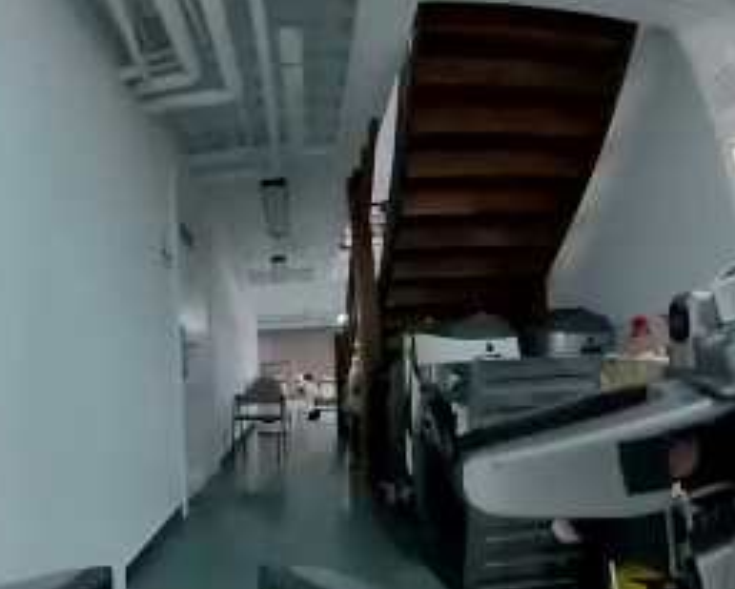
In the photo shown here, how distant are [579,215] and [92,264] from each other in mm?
3014

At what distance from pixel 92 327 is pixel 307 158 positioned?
219.1cm

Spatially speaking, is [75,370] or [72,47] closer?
[75,370]

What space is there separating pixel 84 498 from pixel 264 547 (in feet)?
3.344

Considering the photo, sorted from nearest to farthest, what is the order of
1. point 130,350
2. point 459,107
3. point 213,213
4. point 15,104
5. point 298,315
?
point 15,104 → point 130,350 → point 459,107 → point 213,213 → point 298,315

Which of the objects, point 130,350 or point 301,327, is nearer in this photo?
point 130,350

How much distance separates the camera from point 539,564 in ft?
4.784

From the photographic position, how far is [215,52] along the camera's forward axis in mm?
1734

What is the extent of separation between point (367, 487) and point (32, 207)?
2.620 metres

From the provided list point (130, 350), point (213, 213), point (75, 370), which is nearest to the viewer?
point (75, 370)

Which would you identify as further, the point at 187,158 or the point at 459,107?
the point at 187,158

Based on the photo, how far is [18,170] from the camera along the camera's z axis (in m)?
0.842

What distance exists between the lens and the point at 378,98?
2500 millimetres

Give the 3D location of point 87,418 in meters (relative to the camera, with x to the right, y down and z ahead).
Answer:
(-0.826, 0.374, 1.081)

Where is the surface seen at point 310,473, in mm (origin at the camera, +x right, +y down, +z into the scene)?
(-371, 1345, 3141)

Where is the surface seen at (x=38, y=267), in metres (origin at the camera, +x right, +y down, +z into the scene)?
(-0.828, -0.099, 0.906)

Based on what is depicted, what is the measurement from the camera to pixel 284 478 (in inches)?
115.71

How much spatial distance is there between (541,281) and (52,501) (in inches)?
134.49

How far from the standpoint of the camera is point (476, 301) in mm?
3438

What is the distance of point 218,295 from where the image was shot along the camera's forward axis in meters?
3.404

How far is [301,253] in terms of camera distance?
419.4 centimetres

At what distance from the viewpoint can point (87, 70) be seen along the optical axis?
1.303 m

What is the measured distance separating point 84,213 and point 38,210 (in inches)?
11.28
